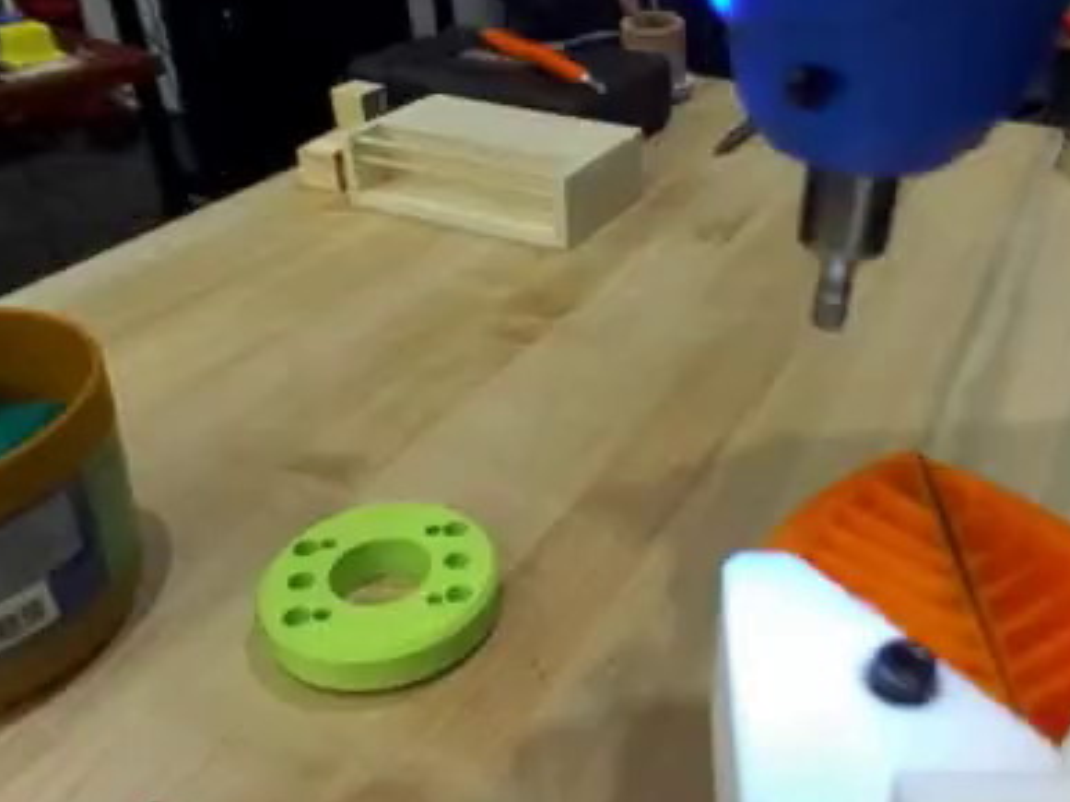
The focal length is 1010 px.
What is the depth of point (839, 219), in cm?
11.9
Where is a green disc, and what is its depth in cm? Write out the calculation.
Pixel: (382, 587)
Edges: (258, 597), (496, 597)
Apparent span = 496 - 258 = 238 px
Physical span ≈ 8.7 cm
Distance = focal length × physical span / apparent span = 1010 × 8.7 / 238 = 36.9 cm
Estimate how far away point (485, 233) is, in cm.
69.6
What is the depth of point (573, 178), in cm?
66.7
